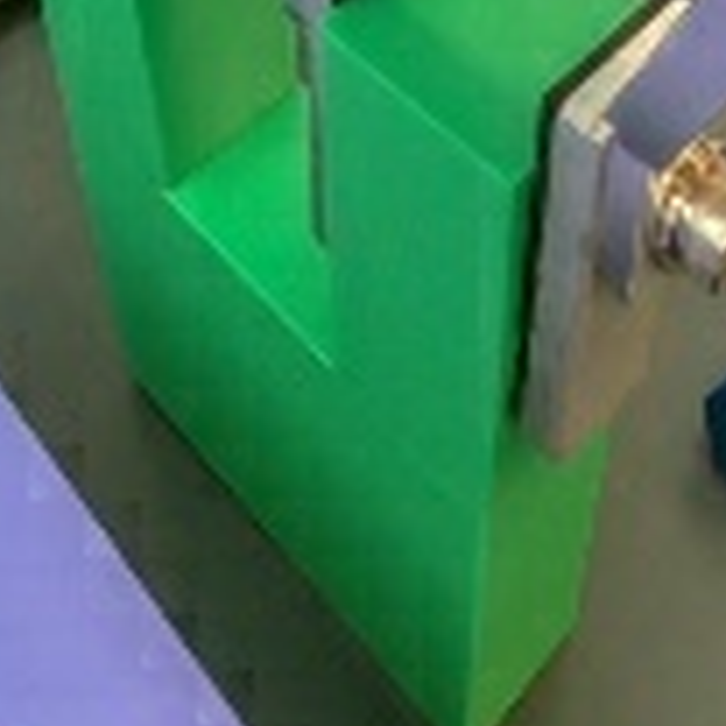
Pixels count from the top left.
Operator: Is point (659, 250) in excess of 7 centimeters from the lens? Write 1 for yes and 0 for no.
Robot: 1
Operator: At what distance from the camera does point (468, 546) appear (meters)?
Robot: 0.158 meters
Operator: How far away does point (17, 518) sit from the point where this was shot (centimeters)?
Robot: 15.3 centimeters
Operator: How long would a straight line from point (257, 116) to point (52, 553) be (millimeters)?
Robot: 71 millimeters
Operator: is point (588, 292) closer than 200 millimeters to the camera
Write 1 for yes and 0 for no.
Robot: 1
